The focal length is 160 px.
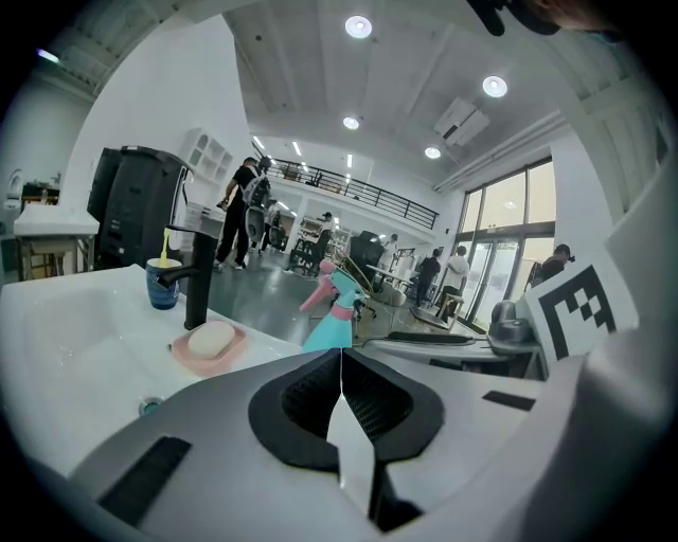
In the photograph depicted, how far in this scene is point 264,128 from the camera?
422.1 centimetres

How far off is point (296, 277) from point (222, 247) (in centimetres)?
135.5

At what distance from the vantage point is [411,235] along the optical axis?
17.338 feet

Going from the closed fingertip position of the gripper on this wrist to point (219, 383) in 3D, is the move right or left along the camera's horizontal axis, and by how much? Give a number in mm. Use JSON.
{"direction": "left", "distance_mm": 63}

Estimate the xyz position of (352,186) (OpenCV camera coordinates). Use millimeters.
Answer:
(461, -3026, 5392)

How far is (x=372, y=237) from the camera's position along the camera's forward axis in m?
2.28

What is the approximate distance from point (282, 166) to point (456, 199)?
21.491 feet

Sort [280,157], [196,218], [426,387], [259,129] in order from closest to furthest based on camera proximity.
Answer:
1. [426,387]
2. [196,218]
3. [259,129]
4. [280,157]

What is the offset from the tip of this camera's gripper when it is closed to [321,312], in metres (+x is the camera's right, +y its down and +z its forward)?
(-0.207, 0.421, 1.620)

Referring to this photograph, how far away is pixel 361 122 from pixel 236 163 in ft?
12.72

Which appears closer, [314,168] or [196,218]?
[196,218]

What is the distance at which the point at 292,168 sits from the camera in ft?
17.64

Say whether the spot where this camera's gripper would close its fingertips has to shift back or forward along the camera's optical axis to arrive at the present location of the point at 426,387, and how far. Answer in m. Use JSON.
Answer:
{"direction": "back", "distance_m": 0.055}

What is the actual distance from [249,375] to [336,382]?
5.6 centimetres

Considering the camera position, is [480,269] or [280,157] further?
[280,157]

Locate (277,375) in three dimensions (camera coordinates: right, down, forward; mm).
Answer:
(-31, 52, 67)

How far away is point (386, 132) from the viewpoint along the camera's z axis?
12.943 feet

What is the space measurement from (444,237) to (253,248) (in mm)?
5897

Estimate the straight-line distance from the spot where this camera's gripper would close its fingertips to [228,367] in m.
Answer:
0.22

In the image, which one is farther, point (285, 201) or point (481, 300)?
point (285, 201)

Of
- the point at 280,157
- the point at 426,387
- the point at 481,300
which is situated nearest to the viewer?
the point at 426,387

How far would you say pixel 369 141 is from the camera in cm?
432.8

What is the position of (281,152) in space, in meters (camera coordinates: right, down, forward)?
(-2.224, -4.493, 5.109)

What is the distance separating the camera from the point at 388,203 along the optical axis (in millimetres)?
5321

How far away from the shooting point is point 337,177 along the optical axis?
5401mm

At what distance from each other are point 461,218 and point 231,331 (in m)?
6.32

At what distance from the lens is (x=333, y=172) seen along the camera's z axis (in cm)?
553.7
